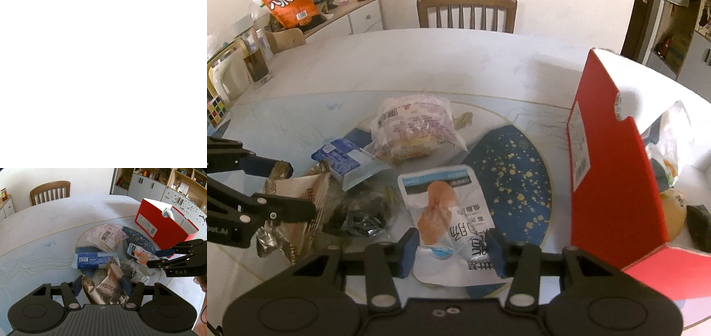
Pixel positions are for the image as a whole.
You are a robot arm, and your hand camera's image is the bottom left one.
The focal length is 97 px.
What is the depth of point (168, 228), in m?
0.242
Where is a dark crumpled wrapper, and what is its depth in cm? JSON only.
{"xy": [128, 267], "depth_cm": 21.6}
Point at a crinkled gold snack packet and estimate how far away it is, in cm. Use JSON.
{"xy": [108, 288], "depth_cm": 13.2}
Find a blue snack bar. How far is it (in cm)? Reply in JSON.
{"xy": [90, 261], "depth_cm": 19.6}
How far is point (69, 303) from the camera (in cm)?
6.1
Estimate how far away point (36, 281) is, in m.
0.168
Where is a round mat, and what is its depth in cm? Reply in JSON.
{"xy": [137, 235], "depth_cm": 31.4}
